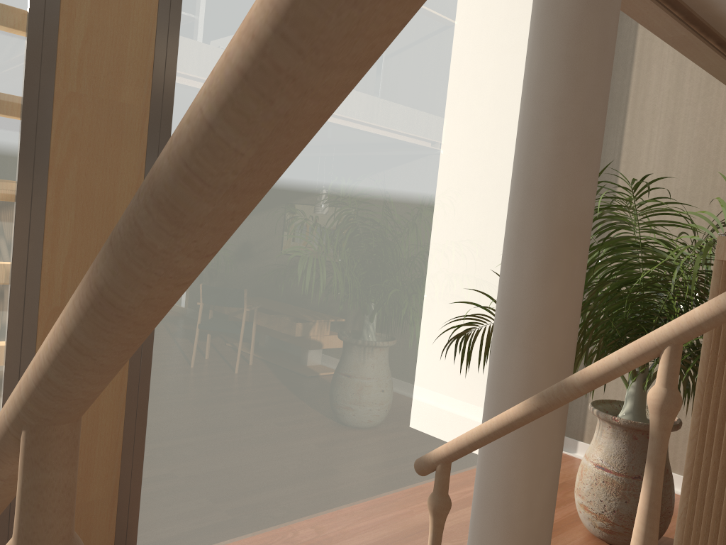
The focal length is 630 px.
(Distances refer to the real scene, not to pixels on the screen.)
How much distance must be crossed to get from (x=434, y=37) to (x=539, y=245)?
99.5 inches

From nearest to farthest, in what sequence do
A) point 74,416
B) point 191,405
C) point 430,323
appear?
point 74,416 → point 191,405 → point 430,323

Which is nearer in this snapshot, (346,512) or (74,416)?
(74,416)

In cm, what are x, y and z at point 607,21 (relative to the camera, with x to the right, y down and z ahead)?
(55, -57, 142)

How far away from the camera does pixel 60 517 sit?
36 cm

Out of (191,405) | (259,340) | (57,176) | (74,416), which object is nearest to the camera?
(74,416)

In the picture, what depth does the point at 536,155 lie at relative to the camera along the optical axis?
1455mm

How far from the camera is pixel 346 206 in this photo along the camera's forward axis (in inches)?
131

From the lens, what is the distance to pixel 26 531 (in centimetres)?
35

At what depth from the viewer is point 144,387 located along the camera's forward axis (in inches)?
104

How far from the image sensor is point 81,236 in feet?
7.88

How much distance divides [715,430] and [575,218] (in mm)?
530

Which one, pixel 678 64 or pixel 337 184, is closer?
pixel 337 184

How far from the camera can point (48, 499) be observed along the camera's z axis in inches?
13.9

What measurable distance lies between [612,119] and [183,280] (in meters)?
5.07

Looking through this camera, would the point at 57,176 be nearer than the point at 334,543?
Yes

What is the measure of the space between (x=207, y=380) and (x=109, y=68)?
1.38m

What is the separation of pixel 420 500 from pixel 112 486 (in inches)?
73.7

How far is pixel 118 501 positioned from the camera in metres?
2.63

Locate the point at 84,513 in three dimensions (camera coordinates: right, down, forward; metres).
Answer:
(-1.12, 0.97, 2.54)

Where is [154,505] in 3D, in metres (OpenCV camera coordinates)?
(-0.92, 1.03, 2.77)

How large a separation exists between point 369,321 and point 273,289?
0.70 m

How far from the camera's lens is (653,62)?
458cm
